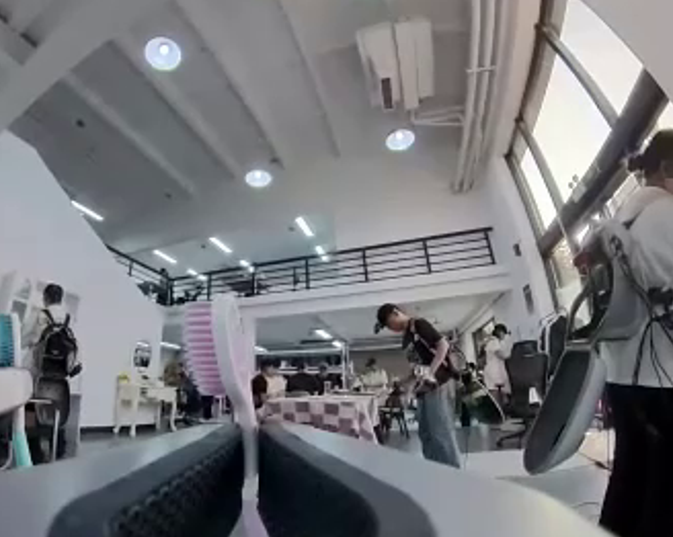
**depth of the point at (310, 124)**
approx. 606.3 centimetres

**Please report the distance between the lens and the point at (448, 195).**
approx. 619.4 centimetres

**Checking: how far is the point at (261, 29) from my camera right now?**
approx. 413.7 centimetres

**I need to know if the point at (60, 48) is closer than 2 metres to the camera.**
yes

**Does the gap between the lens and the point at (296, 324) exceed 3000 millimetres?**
yes

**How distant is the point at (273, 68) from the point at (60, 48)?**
approx. 455.5 centimetres

